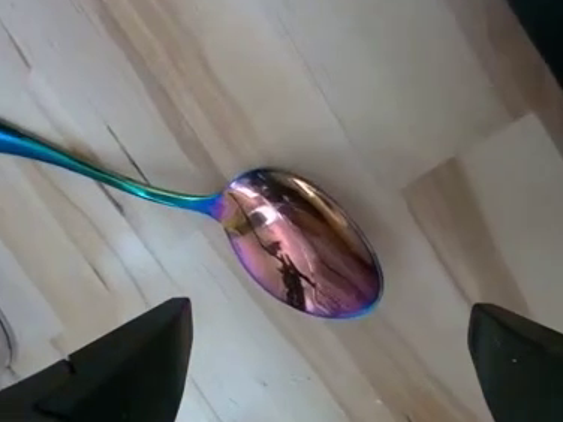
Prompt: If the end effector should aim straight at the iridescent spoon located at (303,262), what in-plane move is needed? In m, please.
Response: left: 0.006 meters and up: 0.000 meters

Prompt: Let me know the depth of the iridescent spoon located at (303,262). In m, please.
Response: around 0.140 meters

